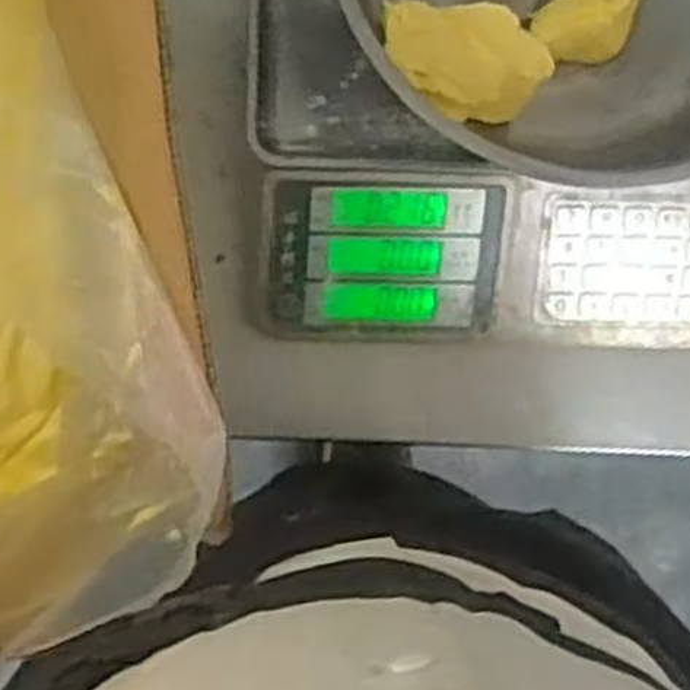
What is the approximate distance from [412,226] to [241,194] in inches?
5.96

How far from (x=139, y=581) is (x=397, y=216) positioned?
305 mm

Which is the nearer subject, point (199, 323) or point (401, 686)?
point (401, 686)

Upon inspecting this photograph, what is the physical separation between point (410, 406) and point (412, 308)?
0.320 ft

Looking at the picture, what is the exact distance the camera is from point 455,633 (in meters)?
0.372

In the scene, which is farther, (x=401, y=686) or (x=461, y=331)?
(x=461, y=331)

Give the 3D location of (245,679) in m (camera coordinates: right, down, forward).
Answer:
(-0.031, 0.099, 0.345)

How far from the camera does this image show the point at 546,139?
0.668 meters

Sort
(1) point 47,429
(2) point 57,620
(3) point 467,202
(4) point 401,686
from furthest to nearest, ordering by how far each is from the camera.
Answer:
(3) point 467,202
(1) point 47,429
(2) point 57,620
(4) point 401,686

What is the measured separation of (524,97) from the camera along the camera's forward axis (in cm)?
62.9

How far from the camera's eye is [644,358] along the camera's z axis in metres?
0.762

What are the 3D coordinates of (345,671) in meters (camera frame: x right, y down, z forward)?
(-0.001, 0.094, 0.339)

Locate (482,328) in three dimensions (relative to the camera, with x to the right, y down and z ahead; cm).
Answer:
(8.9, -1.4, 72.3)

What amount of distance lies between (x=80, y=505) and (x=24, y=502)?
30mm

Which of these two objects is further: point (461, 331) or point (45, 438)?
point (461, 331)

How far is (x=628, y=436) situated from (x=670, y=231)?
164 mm

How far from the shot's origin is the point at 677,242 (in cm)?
71.2

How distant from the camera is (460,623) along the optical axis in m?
0.384

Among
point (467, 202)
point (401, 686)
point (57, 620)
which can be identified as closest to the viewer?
point (401, 686)

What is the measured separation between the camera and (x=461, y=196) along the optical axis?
67.3 centimetres

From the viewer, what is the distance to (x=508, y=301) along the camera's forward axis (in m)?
0.715

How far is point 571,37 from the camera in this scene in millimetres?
634

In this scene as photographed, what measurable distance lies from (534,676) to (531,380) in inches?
16.82
